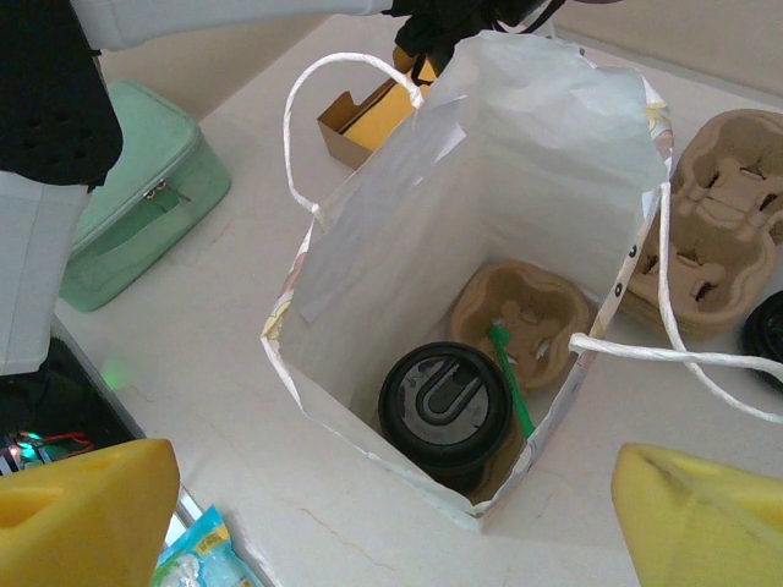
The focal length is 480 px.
<question>To crop this photo so the handle is cut out but the lidded cup stays in, which side should be trimmed: left or right?</question>
<answer>Right.</answer>
<question>To drag a cursor across this photo from the lidded cup to the handle, which way would you move the mouse, left or right?</question>
<answer>Right.</answer>
<question>With y measured upward from the image's bottom edge, which of the carrier or the lidded cup comes first when sorting by y ascending?</question>
<answer>The lidded cup.</answer>
<question>If the carrier were moved to the opposite side of the gripper, would it then be to the left of the gripper from the camera's view?</question>
<answer>Yes.</answer>
<question>If you covered the half of the photo that doesn't show the carrier, which half would stay visible, right or left?</question>
<answer>Right.</answer>
<question>If a sonar at the camera pinged, whose echo would come back last, the carrier or the handle?</question>
<answer>The carrier.</answer>
